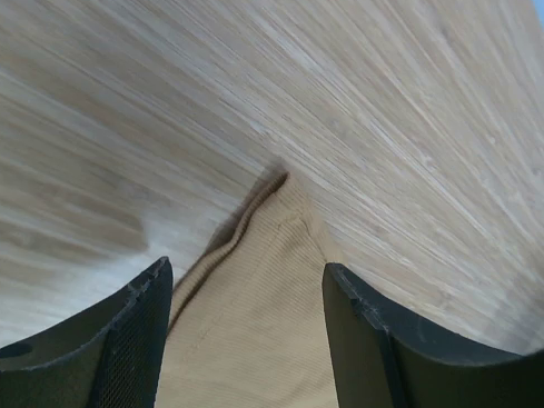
Operator: teleop check: sideways distance from claw to the ochre cloth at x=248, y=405? A rough figure will do. Answer in a sentence.
Robot: Measured sideways from the fingers, the position of the ochre cloth is 3 mm left.
